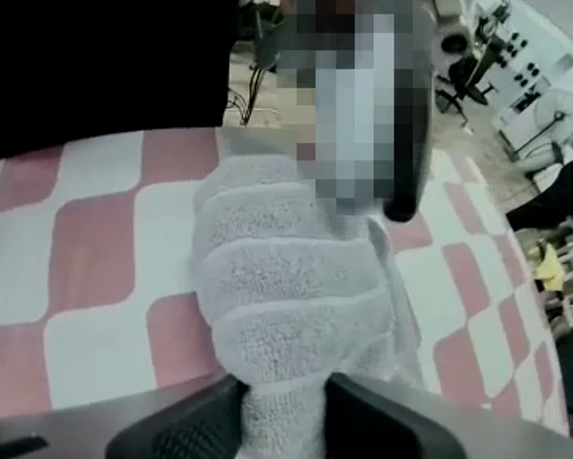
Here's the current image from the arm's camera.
The surface at column 476, row 91 appears at a camera distance of 214.6 cm.
From the viewpoint of this photo, the surface at column 498, row 151 is 253.8 cm away.
Of the two, the surface at column 245, row 233 and the surface at column 223, row 151, the one nearest the camera is the surface at column 245, row 233.
Measured point to point, the towel at column 288, row 280 and the surface at column 498, row 151 are 393.0 cm apart.
Looking at the surface at column 120, row 183 and the towel at column 288, row 280, the one further back is the surface at column 120, row 183.
Along the camera's viewing axis, the surface at column 162, row 184 is 16.2 cm out.
